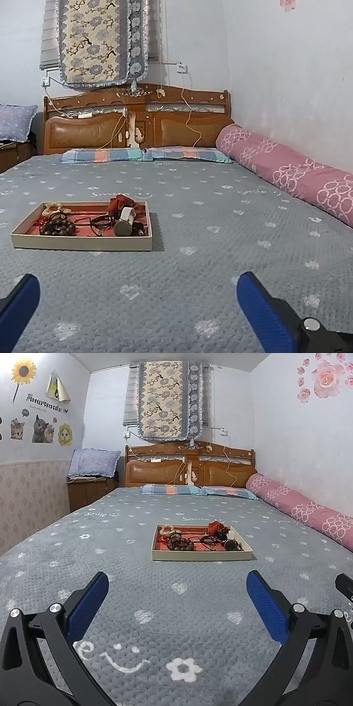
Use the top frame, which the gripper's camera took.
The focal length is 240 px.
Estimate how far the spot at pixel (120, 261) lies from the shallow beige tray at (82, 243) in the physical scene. 9.5 cm
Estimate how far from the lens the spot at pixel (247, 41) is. 176.1 cm
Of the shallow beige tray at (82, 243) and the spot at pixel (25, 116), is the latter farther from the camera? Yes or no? Yes
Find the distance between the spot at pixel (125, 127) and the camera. 208.0 cm
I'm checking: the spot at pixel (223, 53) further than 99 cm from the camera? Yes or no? Yes
